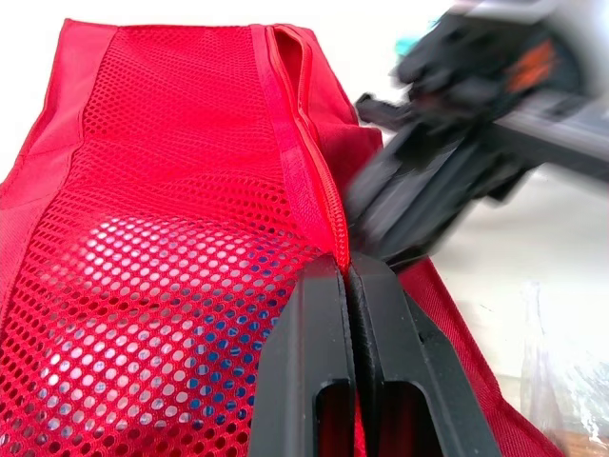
What's the z-distance of pixel (210, 430) from the camera? In mm, please. Answer: 89
Of the two, pixel (420, 351) and pixel (496, 147), which one is farther back? Answer: pixel (496, 147)
Is pixel (165, 406) nearer the camera than pixel (453, 190), or is it the reverse? Answer: pixel (165, 406)
